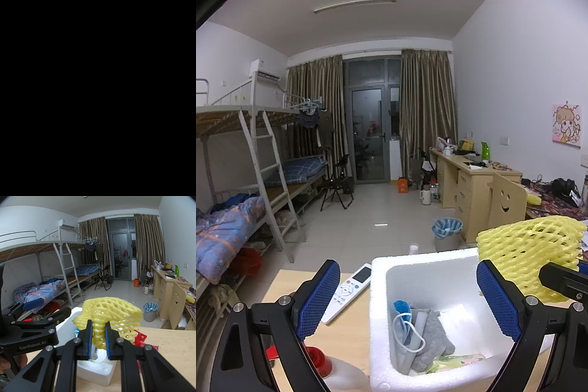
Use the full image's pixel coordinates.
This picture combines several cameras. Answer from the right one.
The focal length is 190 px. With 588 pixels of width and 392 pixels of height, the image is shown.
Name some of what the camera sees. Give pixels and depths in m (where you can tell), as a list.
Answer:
- white remote control (349, 292): 0.343 m
- light wooden table (349, 335): 0.261 m
- grey cloth (433, 337): 0.196 m
- white foam box (377, 305): 0.166 m
- blue face mask (403, 322): 0.190 m
- net (531, 244)

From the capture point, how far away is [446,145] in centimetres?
261.5

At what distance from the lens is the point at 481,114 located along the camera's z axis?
7.084 feet

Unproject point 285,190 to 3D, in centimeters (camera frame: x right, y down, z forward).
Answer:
(-108.4, -7.7, 166.4)

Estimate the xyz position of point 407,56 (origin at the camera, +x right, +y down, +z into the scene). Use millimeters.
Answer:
(220, -2660, 2806)

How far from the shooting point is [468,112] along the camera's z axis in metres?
2.584

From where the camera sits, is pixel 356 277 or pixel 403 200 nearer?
pixel 356 277

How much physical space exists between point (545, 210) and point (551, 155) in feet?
2.300

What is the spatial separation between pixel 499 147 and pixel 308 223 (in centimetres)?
253.2

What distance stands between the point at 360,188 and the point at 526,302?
11.564 ft

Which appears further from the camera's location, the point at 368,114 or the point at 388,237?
the point at 368,114

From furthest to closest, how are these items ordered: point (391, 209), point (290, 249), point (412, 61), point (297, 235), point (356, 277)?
point (412, 61)
point (391, 209)
point (297, 235)
point (290, 249)
point (356, 277)

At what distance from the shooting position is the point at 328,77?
2890mm

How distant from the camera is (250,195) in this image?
143.4 centimetres

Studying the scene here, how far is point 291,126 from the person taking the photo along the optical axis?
10.485 feet

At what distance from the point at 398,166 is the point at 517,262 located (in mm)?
3540

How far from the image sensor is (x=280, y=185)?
2461mm

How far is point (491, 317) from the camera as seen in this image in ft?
0.627
